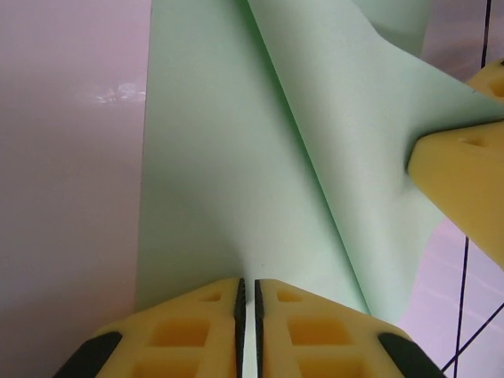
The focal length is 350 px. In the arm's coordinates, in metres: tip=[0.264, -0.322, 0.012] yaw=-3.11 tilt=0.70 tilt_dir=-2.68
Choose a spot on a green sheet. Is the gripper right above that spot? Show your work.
Green sheet: at (322, 213)
Going straight down, the gripper lands at: (242, 289)
Gap right in the image ≈ 0.031 m
Gap up in the image ≈ 0.016 m
Image right, in the arm's axes = (cos(yaw), sin(yaw)) = (cos(-3.11), sin(-3.11)) = (-1.000, -0.032)
Image up, in the arm's axes = (-sin(yaw), cos(yaw)) = (0.032, -1.000)
Move = gap right × image right + gap up × image up = 0.031 × (-1.000, -0.032) + 0.016 × (0.032, -1.000) = (-0.030, -0.017) m
Goal = tip + move = (0.264, -0.322) + (-0.030, -0.017) = (0.234, -0.339) m
Length of the move = √((-0.030)² + (-0.017)²) = 0.034 m
Lined up (within 0.02 m)? 0.034 ≥ 0.02, so no
